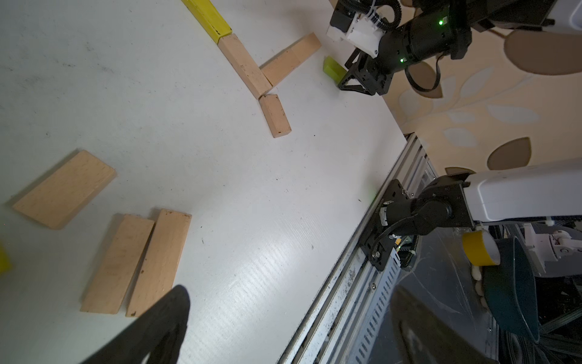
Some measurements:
[request] Work out how far the green block at 334,70 is from the camera's viewpoint.
[reply] The camera is separated from the green block at 334,70 by 16.3 inches.
[request] Give me the in-plane correction for aiming the gripper at the green block at 334,70.
[reply] The end effector points straight at the green block at 334,70 after shifting 3.6 inches to the right and 3.6 inches up.
